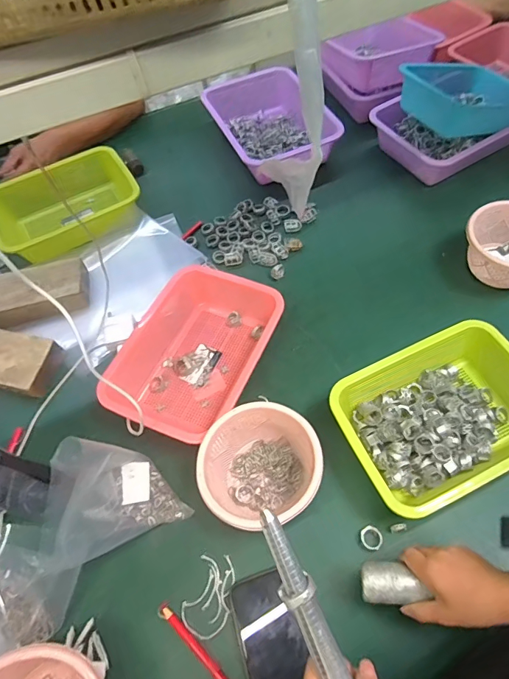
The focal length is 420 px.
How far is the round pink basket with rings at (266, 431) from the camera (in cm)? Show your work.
Edges: (260, 400), (259, 532)
Actual size ≈ 17.1 cm
Size in the image = √((260 − 259)² + (532 − 400)²) = 132 px
Distance = focal length × actual size / size in the image = 420 × 17.1 / 132 = 54.4 cm
